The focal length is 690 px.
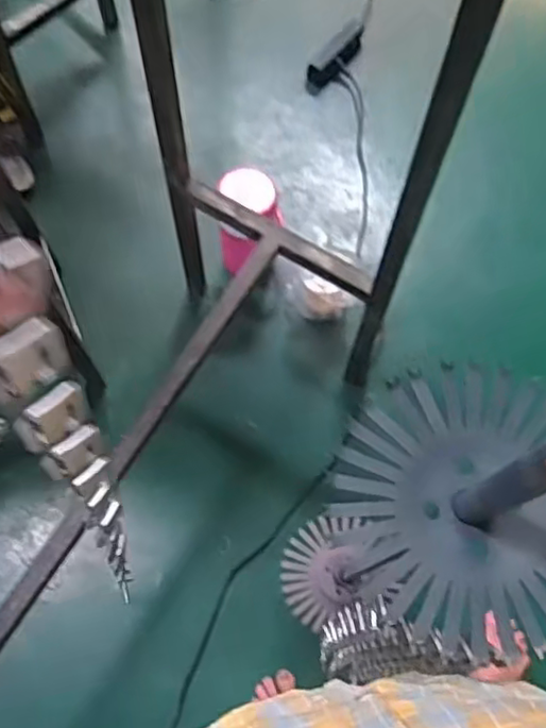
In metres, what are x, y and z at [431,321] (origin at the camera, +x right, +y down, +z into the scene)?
(0.310, -0.077, 1.387)

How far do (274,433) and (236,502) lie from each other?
226 millimetres

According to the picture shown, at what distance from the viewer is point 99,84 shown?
1.580 m

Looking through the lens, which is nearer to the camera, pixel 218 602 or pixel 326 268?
pixel 326 268

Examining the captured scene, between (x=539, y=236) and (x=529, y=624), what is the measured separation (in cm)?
120.7

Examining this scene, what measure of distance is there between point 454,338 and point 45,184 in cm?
94.9

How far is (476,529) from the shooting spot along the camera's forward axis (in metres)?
0.491

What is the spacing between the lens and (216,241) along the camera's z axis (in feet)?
4.542

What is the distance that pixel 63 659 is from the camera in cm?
114.6

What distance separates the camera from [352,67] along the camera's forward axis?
163.3 centimetres

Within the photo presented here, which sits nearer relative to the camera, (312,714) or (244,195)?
(312,714)

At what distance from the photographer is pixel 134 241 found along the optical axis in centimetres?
168.0

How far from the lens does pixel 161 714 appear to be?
3.803 feet

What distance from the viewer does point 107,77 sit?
62.47 inches

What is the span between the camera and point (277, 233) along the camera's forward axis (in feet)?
3.631

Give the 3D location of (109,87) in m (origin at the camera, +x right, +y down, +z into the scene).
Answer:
(-0.360, -0.597, 1.589)

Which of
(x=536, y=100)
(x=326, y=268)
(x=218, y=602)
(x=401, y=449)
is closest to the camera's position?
(x=401, y=449)

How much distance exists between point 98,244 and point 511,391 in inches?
51.58

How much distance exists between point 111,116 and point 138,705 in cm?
124.0

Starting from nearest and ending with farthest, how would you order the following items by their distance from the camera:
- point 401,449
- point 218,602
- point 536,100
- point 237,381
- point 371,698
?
point 371,698
point 401,449
point 218,602
point 237,381
point 536,100

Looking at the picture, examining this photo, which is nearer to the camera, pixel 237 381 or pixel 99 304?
pixel 237 381

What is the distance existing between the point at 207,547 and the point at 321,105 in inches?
39.51

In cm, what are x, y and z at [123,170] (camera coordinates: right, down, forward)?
(-34.4, -43.5, 164.0)
